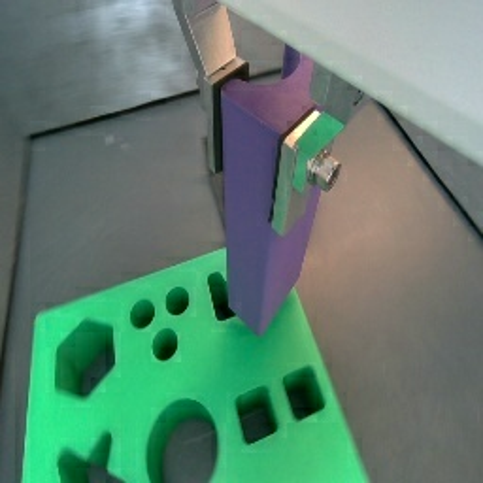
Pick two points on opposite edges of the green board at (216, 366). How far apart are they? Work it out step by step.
Real size ≈ 24.0 cm
Edge pixels: (33, 366), (323, 366)
Size in pixels = 323 − 33 = 290 px
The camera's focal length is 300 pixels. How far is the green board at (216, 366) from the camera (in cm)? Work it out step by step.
Distance = focal length × real size / size in pixels = 300 × 24.0 / 290 = 24.8 cm
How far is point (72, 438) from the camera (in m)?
0.218
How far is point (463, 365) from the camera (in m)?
0.284
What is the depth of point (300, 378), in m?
0.250
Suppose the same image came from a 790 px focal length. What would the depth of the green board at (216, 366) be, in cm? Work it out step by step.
Distance = focal length × real size / size in pixels = 790 × 24.0 / 290 = 65.4 cm
